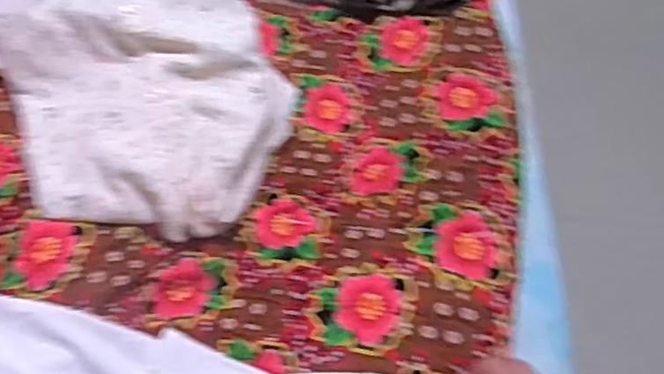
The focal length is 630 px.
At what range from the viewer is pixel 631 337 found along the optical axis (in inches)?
73.10

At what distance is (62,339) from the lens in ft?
1.610

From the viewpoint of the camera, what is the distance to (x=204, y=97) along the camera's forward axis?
0.570 meters

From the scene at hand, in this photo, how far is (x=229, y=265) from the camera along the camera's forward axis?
57.7 centimetres

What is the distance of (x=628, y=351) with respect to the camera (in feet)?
6.087

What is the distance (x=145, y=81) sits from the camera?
1.835 feet

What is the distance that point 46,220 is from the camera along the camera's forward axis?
52.1cm

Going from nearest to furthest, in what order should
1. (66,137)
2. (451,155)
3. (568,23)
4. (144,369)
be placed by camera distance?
(144,369), (66,137), (451,155), (568,23)

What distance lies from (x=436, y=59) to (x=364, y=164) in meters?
0.137

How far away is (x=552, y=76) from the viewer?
2002mm

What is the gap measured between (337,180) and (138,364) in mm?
252

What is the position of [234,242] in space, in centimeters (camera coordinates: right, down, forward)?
(-9.4, 5.1, 58.8)

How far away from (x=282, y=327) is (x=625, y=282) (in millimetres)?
1572

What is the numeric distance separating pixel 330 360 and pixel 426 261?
121 millimetres

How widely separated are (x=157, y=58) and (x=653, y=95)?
5.072 ft

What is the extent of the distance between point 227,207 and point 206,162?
0.045 m

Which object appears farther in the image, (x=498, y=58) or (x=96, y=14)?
(x=498, y=58)

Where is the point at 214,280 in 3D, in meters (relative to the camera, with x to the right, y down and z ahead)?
(-0.110, 0.084, 0.574)

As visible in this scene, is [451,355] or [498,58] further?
[498,58]

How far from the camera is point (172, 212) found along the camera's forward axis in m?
0.545

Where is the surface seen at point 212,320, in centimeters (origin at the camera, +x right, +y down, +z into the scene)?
(-10.6, 11.4, 54.9)

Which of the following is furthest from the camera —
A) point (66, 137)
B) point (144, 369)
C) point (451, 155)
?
point (451, 155)

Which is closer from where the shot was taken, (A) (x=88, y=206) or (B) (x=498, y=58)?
(A) (x=88, y=206)
